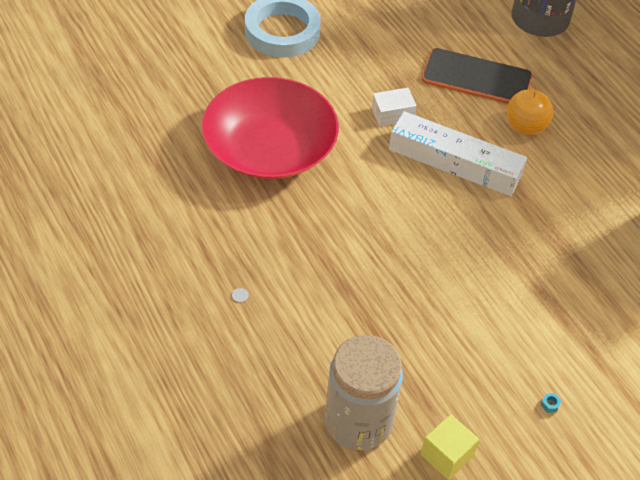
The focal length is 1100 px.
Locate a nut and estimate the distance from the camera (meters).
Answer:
(551, 398), 1.241 meters

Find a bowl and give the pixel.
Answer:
(270, 127)

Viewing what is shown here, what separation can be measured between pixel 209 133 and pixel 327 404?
43.3 centimetres

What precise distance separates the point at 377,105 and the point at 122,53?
1.225ft

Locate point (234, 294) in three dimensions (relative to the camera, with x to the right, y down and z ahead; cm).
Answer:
(-10.2, 6.5, 131.1)

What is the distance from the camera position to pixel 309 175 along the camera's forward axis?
1434 mm

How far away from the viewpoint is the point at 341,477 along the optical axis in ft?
3.857

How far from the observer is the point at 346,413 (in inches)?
44.71

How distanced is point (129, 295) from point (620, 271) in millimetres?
600

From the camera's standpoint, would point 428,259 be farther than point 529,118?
No

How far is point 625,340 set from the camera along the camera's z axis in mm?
1299

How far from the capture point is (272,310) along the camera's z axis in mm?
1302

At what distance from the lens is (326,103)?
1459 millimetres

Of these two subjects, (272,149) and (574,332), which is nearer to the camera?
(574,332)

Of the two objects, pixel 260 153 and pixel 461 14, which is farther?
pixel 461 14

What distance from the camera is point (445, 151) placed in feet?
4.666

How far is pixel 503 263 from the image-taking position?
4.464 feet

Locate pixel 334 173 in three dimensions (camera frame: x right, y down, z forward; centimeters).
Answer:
(1.9, -8.7, 143.8)

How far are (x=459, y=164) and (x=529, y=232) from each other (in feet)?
0.415
